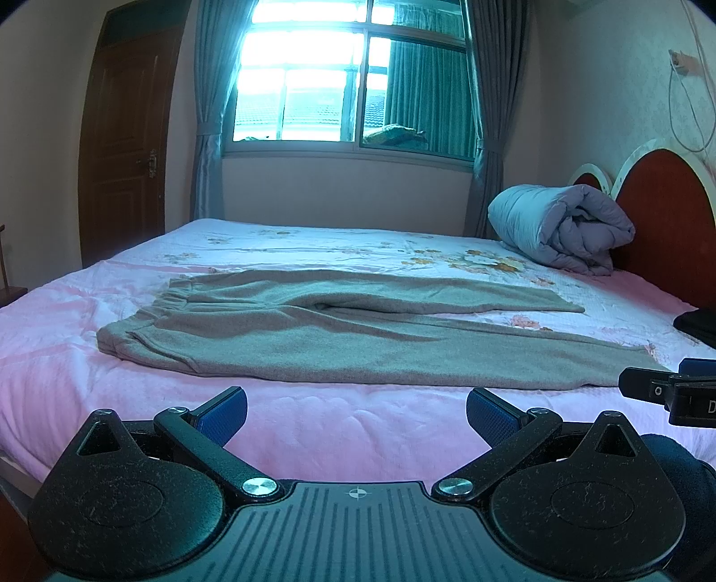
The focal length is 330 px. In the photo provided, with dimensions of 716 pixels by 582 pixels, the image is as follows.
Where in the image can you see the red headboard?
(662, 224)

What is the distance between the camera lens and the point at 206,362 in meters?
0.332

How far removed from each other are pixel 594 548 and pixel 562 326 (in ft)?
1.991

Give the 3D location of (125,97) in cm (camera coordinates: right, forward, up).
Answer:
(-157.4, 149.9, 143.3)

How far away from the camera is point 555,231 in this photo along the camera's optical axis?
1.050m

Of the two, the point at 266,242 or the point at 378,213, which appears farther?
the point at 378,213

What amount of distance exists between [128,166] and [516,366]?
93.90 inches

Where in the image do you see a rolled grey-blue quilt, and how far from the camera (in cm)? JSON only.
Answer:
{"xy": [564, 233], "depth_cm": 104.6}

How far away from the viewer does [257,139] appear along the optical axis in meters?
1.786

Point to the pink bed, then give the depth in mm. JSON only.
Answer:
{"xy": [358, 430], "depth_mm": 285}

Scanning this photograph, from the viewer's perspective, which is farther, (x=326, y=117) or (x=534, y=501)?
(x=326, y=117)

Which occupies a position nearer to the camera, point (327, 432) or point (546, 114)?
point (327, 432)

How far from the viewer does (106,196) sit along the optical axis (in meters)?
1.728

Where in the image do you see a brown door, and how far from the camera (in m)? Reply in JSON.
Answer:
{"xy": [125, 148], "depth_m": 1.635}

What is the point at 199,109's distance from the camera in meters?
1.537

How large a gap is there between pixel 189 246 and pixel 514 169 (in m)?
1.963

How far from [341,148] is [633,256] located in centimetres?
166.8

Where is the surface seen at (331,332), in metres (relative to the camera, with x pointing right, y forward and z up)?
(-0.037, 0.459, -0.031)

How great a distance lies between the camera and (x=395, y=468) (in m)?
0.244

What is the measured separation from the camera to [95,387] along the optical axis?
275mm

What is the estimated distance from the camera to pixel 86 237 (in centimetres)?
180.5
